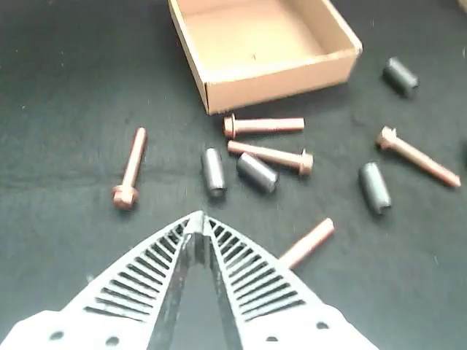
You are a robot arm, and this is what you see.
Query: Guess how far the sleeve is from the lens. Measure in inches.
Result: Approx. 10.3 inches.
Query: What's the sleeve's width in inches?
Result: Approx. 0.6 inches.
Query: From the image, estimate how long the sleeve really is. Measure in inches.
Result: Approx. 1.6 inches.
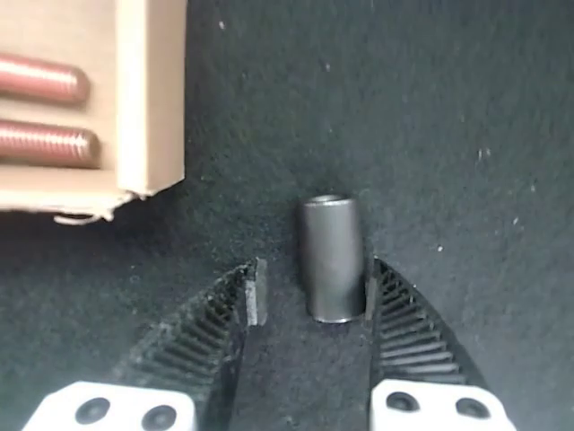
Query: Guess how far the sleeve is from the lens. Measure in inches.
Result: Approx. 5.2 inches.
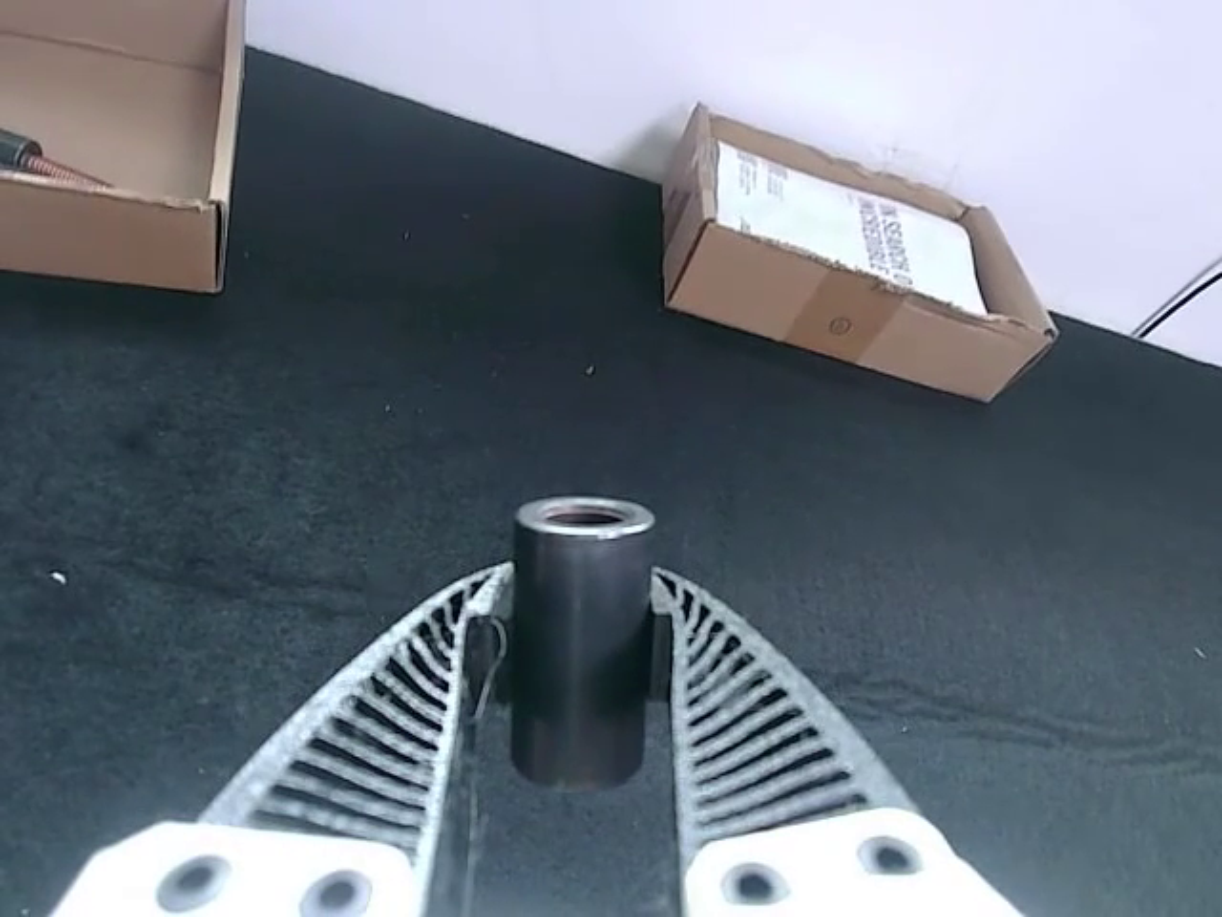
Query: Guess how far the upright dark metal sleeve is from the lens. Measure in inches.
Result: Approx. 4.7 inches.
